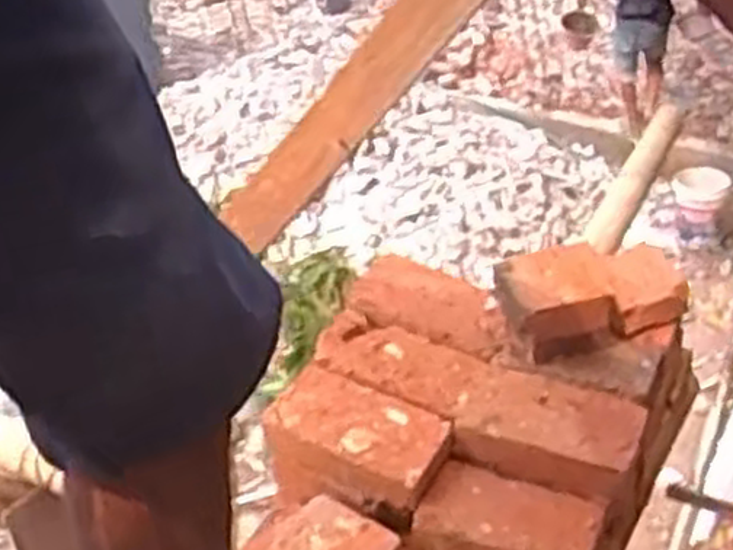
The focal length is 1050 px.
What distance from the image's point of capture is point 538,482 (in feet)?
2.990

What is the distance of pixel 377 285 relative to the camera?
106.2 centimetres

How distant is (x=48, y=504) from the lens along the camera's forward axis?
129.3cm

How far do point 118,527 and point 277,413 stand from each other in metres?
0.312

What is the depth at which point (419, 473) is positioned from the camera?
2.977ft

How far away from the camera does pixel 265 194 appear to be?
3.547ft

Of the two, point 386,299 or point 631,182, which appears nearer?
point 386,299

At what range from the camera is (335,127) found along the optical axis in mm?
976

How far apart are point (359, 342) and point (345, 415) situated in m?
0.091

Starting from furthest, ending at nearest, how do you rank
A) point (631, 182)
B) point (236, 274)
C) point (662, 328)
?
point (631, 182)
point (662, 328)
point (236, 274)

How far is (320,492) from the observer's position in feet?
3.175

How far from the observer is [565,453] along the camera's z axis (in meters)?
0.896

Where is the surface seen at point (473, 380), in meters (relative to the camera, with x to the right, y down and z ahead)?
(0.100, 0.098, 0.973)

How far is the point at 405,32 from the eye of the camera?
2.996ft

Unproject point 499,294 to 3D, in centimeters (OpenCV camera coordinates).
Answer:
(12.6, 1.9, 99.0)

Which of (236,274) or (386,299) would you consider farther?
(386,299)

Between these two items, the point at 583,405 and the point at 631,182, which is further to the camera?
the point at 631,182

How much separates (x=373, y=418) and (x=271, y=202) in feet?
0.867

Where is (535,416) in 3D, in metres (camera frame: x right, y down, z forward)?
(0.151, 0.127, 0.926)

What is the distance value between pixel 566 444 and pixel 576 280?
147mm

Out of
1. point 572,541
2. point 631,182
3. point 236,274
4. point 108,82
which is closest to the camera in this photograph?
point 108,82

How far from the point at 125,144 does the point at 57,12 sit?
0.069m

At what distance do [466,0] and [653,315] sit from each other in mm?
348
